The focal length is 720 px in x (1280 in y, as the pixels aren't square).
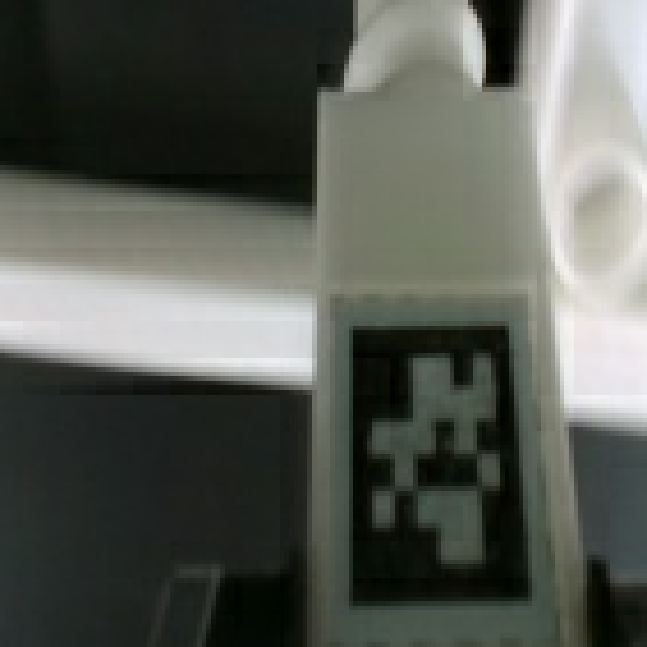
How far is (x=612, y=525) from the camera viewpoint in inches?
11.94

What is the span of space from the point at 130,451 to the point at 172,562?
39mm

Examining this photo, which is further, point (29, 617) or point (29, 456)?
point (29, 617)

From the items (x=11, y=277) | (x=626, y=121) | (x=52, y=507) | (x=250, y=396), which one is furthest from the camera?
(x=52, y=507)

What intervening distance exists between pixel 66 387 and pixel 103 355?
5.8 cm

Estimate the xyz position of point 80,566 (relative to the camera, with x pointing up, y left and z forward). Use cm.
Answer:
(-6.1, 10.8, 34.4)

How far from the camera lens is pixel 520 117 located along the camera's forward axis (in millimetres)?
101

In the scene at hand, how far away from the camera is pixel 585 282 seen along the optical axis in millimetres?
228

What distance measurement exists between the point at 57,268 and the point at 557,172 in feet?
0.544

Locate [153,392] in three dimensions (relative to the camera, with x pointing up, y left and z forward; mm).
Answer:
(-15, 68, 303)

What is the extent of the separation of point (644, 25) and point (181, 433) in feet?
0.654

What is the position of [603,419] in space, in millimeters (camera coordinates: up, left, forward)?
(-19, -96, 244)

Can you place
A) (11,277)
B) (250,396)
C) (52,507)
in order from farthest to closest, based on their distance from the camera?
(52,507), (250,396), (11,277)

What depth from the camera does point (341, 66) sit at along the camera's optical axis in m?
0.241

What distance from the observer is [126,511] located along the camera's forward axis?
32.8 cm

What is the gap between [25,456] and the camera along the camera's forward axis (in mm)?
321

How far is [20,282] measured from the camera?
25.1cm

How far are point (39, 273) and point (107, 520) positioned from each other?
0.099 metres

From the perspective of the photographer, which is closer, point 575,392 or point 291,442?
point 575,392

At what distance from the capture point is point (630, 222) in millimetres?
224

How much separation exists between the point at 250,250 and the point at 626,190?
0.127 meters

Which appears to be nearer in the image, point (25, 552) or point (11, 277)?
point (11, 277)

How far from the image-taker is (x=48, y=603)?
1.163ft
